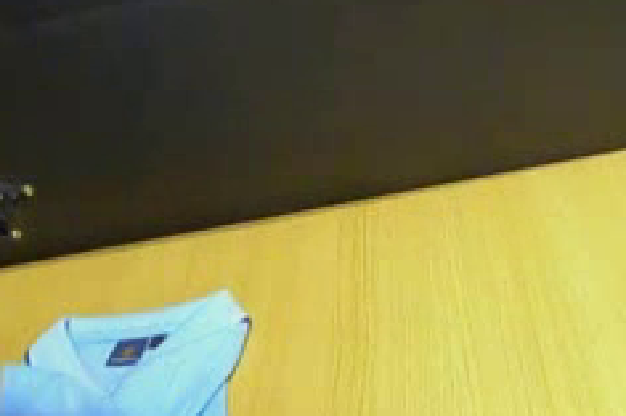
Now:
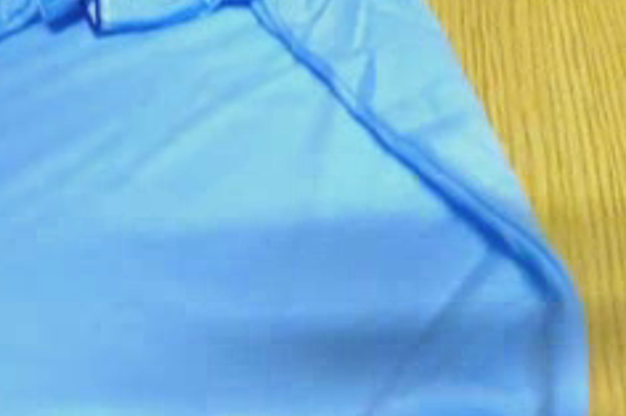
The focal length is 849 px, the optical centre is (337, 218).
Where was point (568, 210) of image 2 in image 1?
out of view
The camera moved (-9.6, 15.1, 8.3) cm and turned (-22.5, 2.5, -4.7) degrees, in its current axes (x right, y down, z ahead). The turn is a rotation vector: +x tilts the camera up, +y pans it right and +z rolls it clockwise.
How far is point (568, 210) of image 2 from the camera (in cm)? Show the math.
Match in image 1: out of view, so can't triangulate
Estimated depth ≈ 24.1 cm
